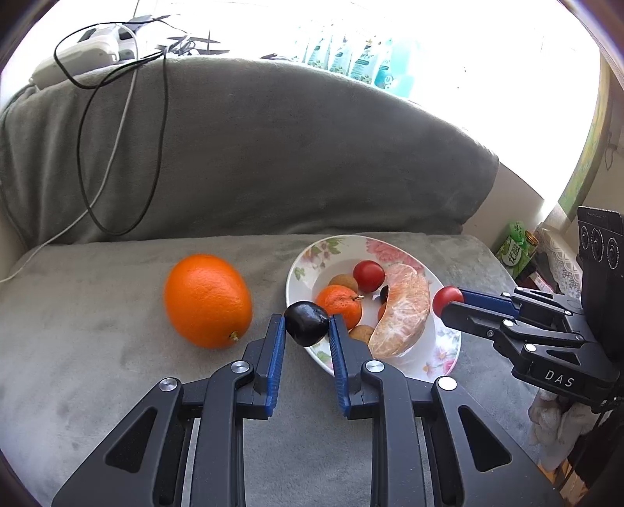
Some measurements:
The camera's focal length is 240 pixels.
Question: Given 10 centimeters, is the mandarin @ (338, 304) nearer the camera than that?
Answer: No

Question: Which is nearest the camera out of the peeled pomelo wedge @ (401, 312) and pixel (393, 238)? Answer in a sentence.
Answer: Of the peeled pomelo wedge @ (401, 312) and pixel (393, 238), nearest the camera position is the peeled pomelo wedge @ (401, 312).

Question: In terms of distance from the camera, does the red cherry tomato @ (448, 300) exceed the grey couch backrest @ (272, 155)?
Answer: No

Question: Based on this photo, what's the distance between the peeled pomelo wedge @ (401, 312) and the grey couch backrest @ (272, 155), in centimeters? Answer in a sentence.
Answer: The distance separating the peeled pomelo wedge @ (401, 312) and the grey couch backrest @ (272, 155) is roughly 19.5 centimeters.

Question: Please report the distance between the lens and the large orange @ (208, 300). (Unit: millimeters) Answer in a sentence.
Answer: The large orange @ (208, 300) appears at a camera distance of 138 millimeters.

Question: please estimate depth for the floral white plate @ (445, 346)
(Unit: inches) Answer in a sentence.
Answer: The distance from the camera to the floral white plate @ (445, 346) is 7.4 inches.

